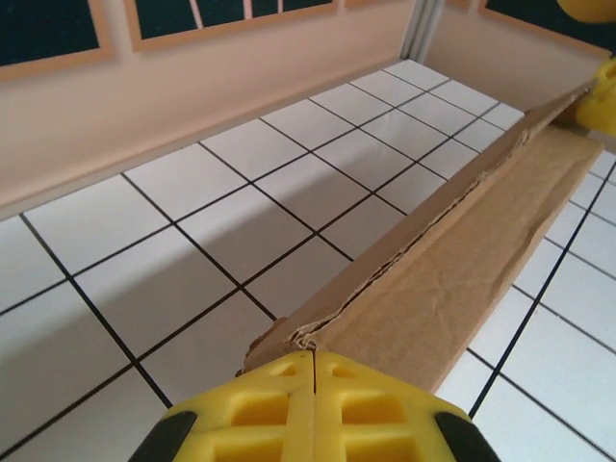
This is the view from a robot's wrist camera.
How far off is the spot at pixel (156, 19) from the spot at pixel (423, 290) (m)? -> ~0.391 meters
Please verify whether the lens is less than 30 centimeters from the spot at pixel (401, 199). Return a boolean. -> False
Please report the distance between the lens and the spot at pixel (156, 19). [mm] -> ~385 millimeters
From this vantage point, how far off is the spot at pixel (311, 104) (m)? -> ~0.568 meters
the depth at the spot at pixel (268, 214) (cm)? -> ~39.8 centimeters
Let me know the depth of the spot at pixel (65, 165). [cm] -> ~39.5 centimeters
